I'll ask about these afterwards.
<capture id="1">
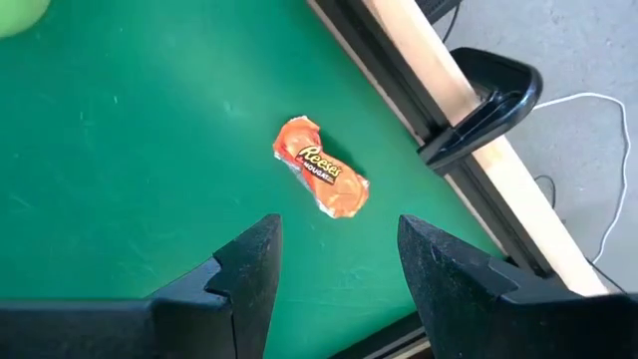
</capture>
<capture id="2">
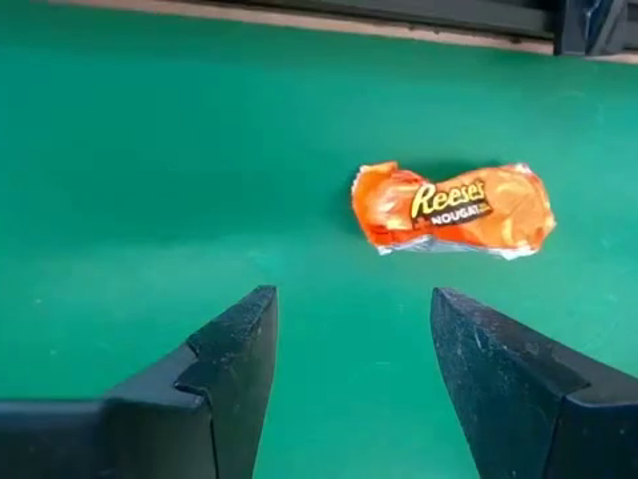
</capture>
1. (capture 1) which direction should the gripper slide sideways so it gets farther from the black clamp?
left
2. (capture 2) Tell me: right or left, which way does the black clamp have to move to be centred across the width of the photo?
left
